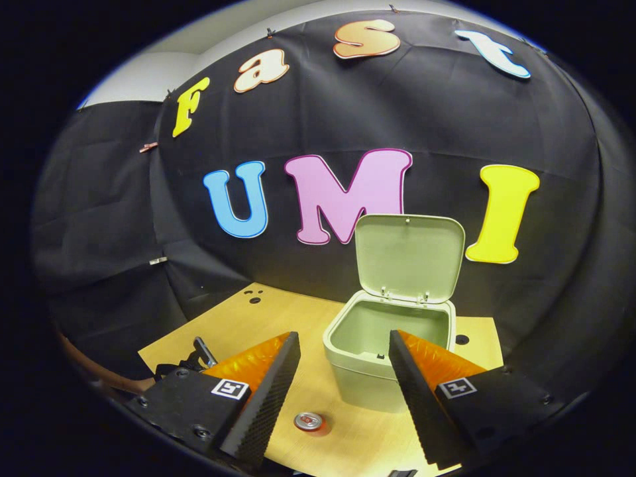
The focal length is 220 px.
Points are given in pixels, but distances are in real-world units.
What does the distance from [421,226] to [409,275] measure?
0.11 m

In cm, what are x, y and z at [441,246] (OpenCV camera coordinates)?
(19.6, 1.3, 30.2)

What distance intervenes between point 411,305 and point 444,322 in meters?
0.08

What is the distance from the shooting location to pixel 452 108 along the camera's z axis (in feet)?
1.07

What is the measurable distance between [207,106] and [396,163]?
757 mm

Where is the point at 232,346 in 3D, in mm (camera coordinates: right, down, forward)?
(-306, 408, 603)

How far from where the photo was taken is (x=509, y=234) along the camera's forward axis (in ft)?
1.23

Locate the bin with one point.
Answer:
[382, 354]

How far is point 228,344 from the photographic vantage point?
61.1 cm

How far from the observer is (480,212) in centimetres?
40.0

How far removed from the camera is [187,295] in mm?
1008

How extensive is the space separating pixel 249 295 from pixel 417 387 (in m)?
1.01

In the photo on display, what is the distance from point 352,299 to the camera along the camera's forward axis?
0.40 metres

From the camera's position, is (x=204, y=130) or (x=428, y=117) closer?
(x=428, y=117)

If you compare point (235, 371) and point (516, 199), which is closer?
point (235, 371)

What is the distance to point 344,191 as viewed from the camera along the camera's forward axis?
1.806 ft

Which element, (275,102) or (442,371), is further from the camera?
(275,102)

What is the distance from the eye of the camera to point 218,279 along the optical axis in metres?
1.05
